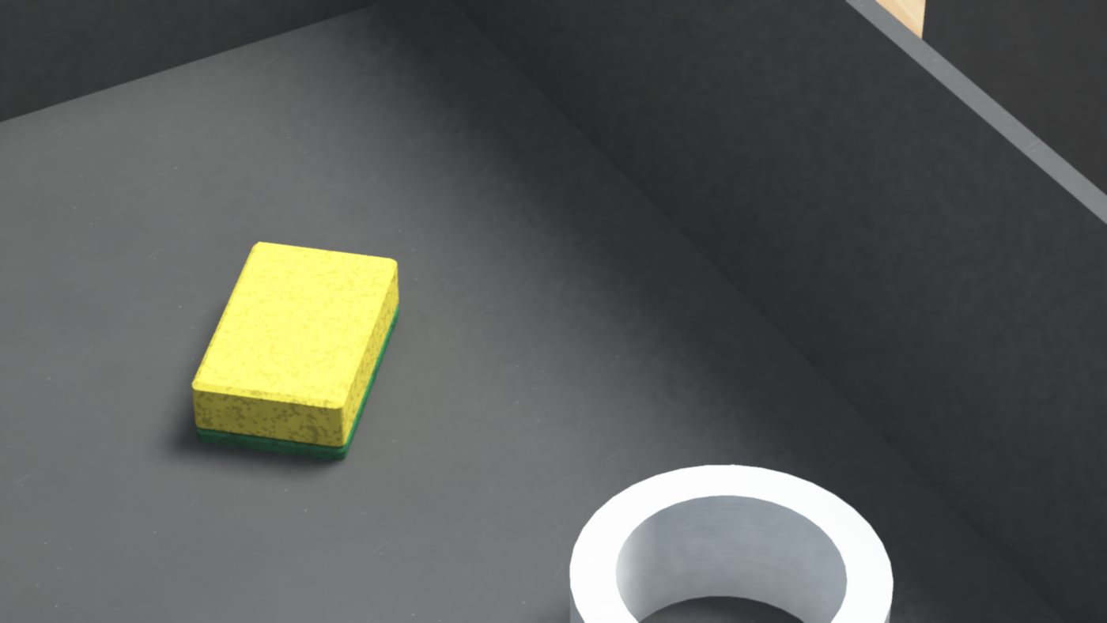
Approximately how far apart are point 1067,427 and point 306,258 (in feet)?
1.010

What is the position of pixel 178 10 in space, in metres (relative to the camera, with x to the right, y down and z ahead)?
(-0.158, -0.127, 1.266)

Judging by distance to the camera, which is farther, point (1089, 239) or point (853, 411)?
point (853, 411)

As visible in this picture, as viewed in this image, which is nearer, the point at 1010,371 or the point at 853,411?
the point at 1010,371

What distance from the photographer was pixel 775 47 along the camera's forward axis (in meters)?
1.078

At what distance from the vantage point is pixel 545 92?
126.6 centimetres

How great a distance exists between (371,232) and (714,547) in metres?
0.241

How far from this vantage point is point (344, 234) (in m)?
1.194

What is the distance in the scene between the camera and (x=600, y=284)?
1170 millimetres

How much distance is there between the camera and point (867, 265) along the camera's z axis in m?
1.071

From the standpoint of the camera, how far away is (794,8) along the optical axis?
3.468ft

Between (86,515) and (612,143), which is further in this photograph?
(612,143)

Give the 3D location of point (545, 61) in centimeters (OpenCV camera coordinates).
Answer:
(-0.3, -10.5, 125.5)

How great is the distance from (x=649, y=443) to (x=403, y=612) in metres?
0.123

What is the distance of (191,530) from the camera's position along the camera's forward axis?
41.87 inches

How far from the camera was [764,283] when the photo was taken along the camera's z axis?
1146 millimetres

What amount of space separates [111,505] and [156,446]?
0.112 ft
